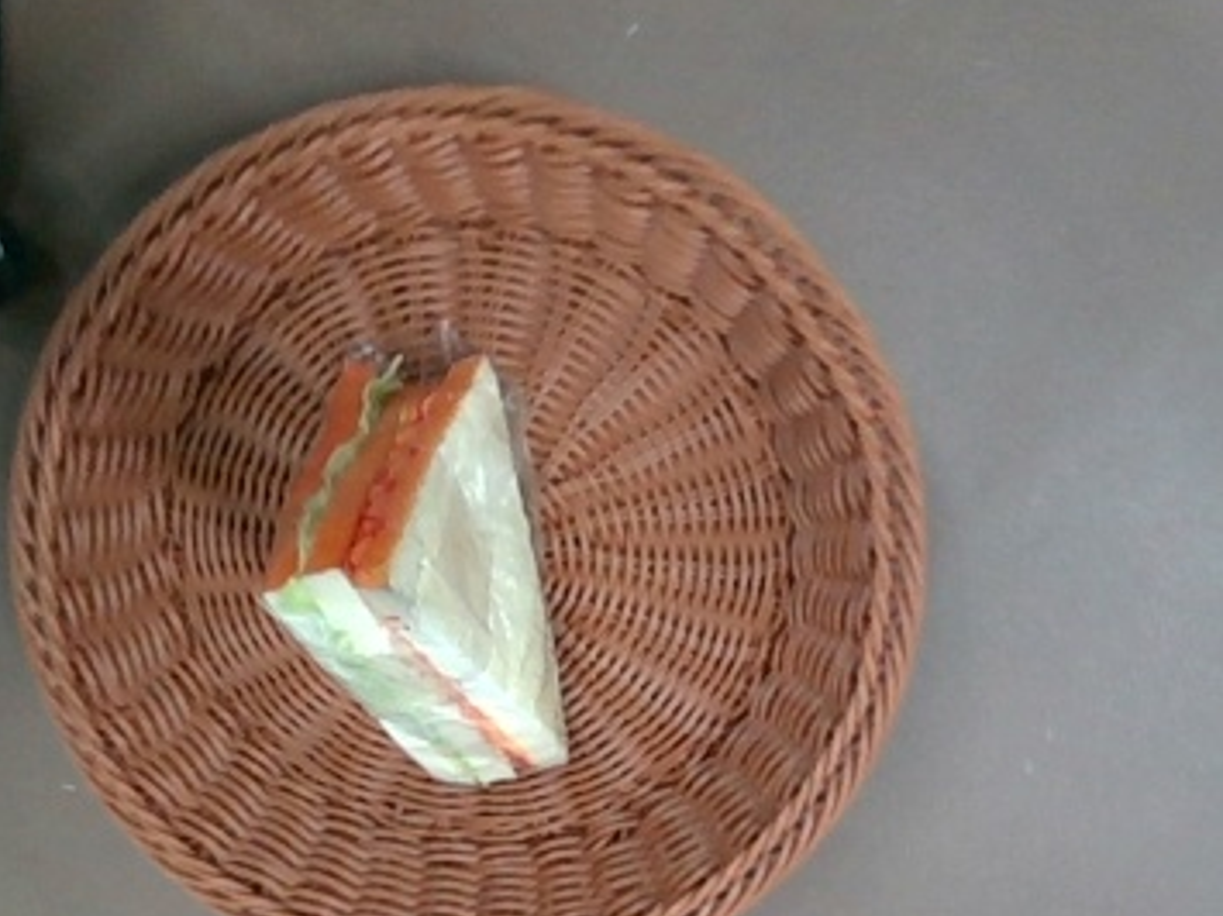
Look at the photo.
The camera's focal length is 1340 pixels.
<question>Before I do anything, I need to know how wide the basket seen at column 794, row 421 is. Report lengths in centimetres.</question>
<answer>28.8 cm.</answer>
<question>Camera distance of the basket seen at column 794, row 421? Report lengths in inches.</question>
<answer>17.1 in.</answer>
